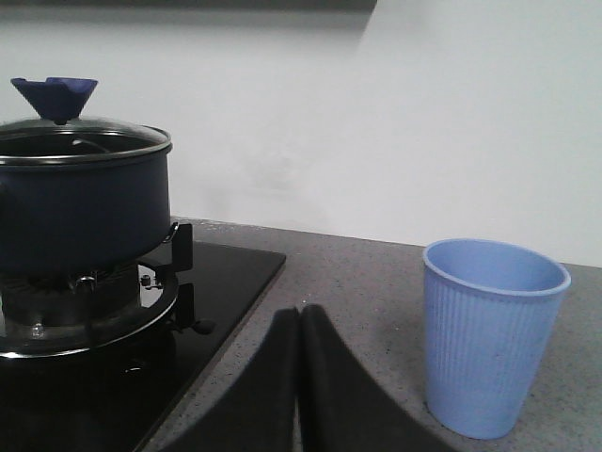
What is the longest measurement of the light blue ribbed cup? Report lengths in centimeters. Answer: Around 11.9 centimeters, longest side.
